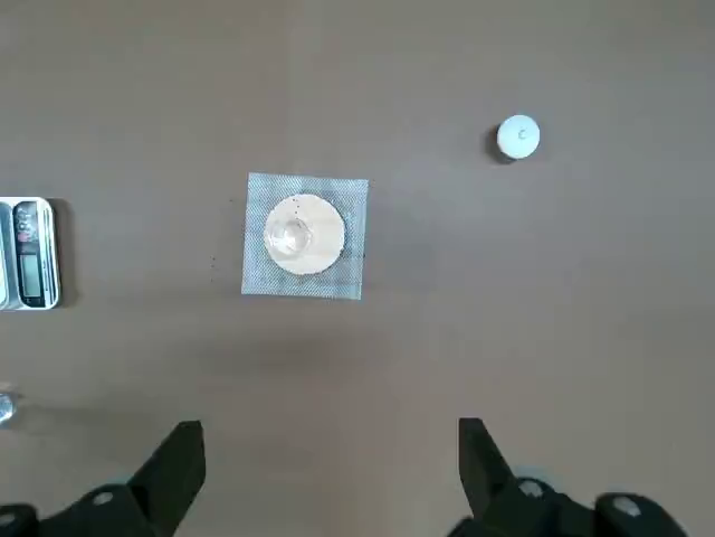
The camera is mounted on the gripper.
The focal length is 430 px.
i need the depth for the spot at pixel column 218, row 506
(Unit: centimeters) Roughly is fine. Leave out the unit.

61

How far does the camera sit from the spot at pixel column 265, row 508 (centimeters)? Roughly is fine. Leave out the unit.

61

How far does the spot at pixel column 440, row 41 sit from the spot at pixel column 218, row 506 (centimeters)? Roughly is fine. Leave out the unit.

70

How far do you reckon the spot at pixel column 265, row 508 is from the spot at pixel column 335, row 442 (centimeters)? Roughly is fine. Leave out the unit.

14

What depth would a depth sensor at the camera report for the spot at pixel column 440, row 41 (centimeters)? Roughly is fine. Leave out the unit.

55

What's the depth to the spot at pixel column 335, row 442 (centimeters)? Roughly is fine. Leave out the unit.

60

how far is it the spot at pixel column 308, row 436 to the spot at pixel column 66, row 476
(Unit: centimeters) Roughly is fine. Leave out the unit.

35

